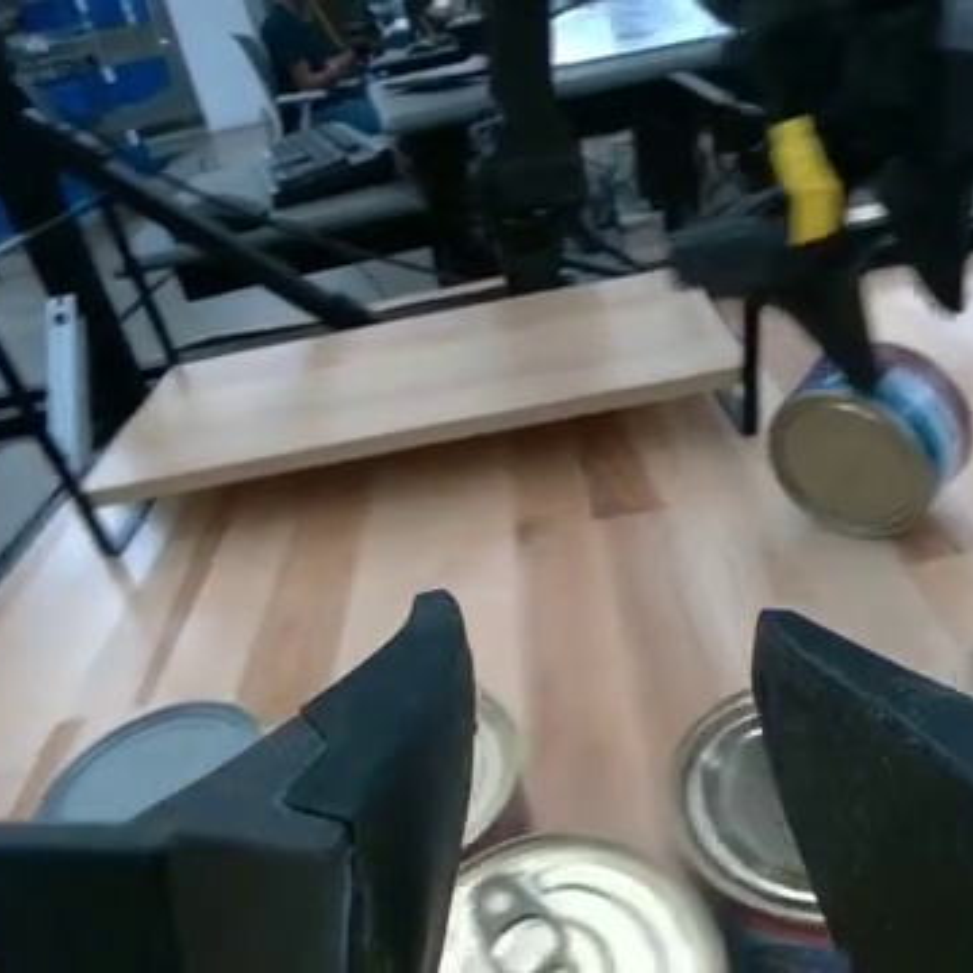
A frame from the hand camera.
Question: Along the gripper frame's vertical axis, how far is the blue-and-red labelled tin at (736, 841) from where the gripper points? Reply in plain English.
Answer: 11.8 centimetres down in the wrist view.

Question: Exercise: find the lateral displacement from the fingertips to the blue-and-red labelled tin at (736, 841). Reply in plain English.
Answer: 4.4 centimetres to the right to line up with the blue-and-red labelled tin at (736, 841).

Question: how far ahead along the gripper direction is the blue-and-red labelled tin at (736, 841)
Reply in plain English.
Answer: Still 9.6 centimetres.

